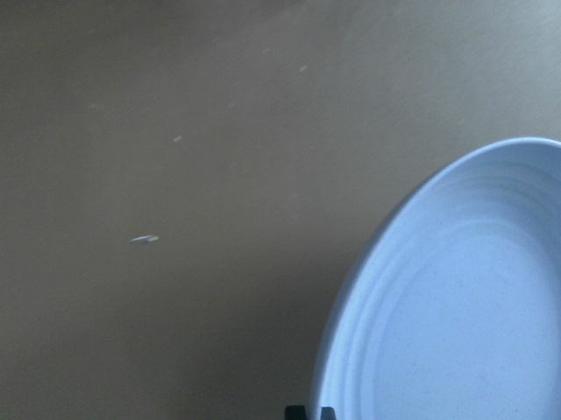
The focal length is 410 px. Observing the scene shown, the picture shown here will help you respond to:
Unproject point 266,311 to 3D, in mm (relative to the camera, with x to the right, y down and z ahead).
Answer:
(-8, 52, 213)

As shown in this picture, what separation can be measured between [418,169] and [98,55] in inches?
6.83

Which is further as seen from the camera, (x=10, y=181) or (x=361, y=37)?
(x=361, y=37)

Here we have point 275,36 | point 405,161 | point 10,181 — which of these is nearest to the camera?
point 10,181

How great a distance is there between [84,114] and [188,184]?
5.4 cm

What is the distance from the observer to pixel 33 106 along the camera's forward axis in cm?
17.6

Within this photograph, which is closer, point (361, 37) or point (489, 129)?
point (361, 37)

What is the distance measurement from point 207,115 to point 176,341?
0.366 feet

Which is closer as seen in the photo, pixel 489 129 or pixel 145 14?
pixel 145 14

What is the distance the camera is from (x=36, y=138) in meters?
0.18

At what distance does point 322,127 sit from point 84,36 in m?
0.12

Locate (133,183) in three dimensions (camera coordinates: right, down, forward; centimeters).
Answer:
(-6.9, -1.4, 19.0)

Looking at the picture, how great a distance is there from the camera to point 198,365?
205 millimetres

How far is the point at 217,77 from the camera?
0.20m

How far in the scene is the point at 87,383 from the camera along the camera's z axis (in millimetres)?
191

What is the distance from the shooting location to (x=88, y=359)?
19.0 centimetres

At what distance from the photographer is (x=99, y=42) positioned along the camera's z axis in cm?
18.1

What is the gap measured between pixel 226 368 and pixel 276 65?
0.16 m

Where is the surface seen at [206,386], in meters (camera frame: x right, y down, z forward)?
(-0.038, 0.088, 0.207)

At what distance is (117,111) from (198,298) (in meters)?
0.10

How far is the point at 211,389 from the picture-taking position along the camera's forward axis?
0.683ft

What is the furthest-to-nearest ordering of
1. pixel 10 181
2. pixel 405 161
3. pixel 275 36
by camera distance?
pixel 405 161
pixel 275 36
pixel 10 181

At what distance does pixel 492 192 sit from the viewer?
18.8 cm
